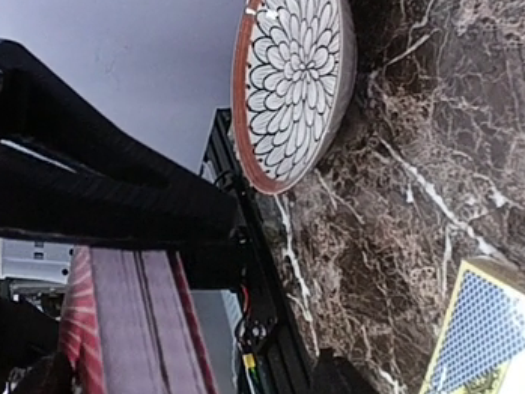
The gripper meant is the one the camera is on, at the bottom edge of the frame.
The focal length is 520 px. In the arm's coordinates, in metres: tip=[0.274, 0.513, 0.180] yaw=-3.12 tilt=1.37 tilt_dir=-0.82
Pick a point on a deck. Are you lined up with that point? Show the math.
Deck: pixel (130, 391)
Spot straight below the gripper: (194, 382)
Offset right in the image ≈ 0.034 m, after correcting for the viewing angle (in raw pixels, the point is left of the landing spot)
Offset up in the image ≈ 0.003 m
Image right, in the arm's axes = (cos(yaw), sin(yaw)) = (cos(-3.12), sin(-3.12)) = (-1.000, -0.022)
Image up, in the arm's axes = (-sin(yaw), cos(yaw)) = (0.022, -1.000)
Move = offset right × image right + offset up × image up = 0.034 × (-1.000, -0.022) + 0.003 × (0.022, -1.000) = (-0.034, -0.004) m
New position = tip + move = (0.274, 0.513) + (-0.034, -0.004) = (0.240, 0.509) m
Length of the move = √((-0.034)² + (-0.004)²) = 0.034 m
Lined up (within 0.02 m)? 0.034 ≥ 0.02, so no
